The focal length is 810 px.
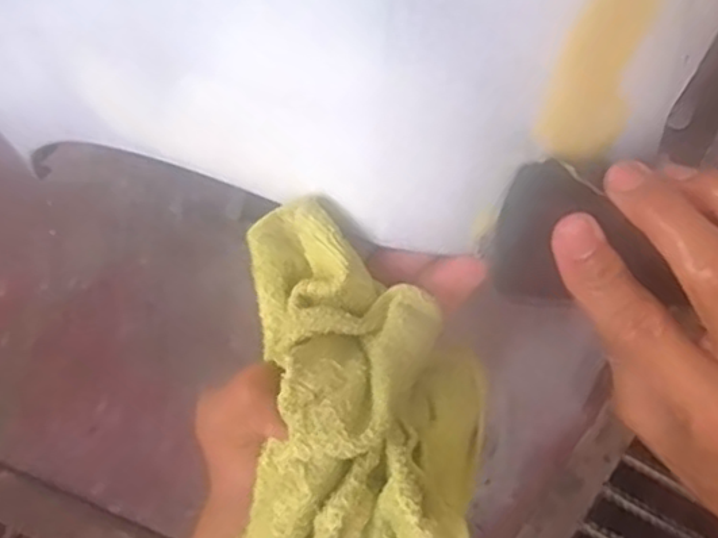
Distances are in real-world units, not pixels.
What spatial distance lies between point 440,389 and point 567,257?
0.075 meters

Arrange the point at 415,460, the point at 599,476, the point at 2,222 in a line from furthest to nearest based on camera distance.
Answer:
the point at 2,222, the point at 599,476, the point at 415,460

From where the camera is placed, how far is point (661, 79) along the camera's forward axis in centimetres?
28.8

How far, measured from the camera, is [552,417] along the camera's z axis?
3.034ft

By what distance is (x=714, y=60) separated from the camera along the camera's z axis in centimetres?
77.0

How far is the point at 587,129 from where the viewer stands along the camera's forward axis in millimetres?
278

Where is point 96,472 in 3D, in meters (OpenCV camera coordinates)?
(-0.294, 0.230, 0.969)

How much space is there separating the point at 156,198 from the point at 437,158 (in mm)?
948

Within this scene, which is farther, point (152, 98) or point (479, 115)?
point (152, 98)

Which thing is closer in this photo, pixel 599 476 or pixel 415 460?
pixel 415 460

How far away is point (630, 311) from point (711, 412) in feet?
0.140

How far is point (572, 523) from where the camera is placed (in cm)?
85.4

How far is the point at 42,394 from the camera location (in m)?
1.035

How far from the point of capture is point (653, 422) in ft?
1.001

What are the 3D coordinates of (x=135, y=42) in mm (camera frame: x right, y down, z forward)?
(-92, -95, 344)

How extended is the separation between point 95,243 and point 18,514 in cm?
36.0

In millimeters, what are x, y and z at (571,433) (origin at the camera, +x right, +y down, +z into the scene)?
(243, 187, 911)

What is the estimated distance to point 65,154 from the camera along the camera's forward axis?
3.994ft

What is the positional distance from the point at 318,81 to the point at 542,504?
2.313 feet

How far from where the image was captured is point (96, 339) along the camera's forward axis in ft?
3.492

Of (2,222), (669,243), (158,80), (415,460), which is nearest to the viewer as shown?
(669,243)

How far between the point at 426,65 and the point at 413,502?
14.1 centimetres
